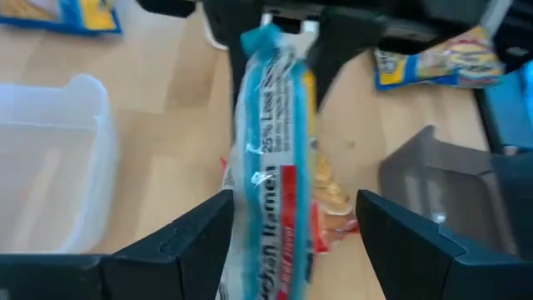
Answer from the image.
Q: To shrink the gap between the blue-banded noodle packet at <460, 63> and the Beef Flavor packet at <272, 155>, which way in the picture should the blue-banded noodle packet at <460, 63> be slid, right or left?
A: left
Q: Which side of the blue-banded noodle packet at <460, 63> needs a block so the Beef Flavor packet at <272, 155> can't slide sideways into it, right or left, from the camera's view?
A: left
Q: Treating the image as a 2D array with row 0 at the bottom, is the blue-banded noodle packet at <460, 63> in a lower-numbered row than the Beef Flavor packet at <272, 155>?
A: no
